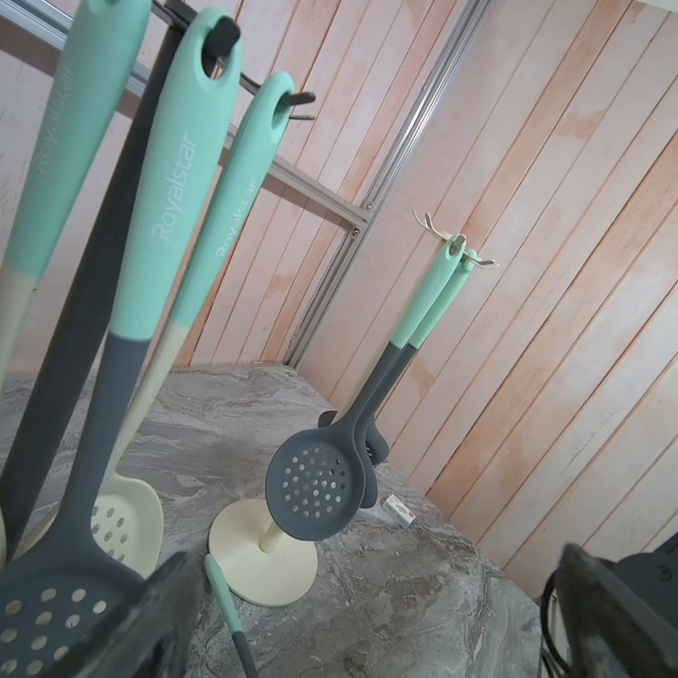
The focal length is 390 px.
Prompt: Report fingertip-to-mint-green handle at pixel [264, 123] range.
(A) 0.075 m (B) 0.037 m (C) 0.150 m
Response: (C) 0.150 m

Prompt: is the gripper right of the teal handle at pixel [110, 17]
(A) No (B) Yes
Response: (B) Yes

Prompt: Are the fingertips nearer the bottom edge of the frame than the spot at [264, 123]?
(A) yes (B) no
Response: (A) yes

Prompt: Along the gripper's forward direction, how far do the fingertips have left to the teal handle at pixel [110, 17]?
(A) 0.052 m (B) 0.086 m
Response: (B) 0.086 m

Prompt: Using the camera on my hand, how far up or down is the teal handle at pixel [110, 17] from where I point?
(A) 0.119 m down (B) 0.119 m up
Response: (B) 0.119 m up

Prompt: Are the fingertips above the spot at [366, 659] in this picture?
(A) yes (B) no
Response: (A) yes

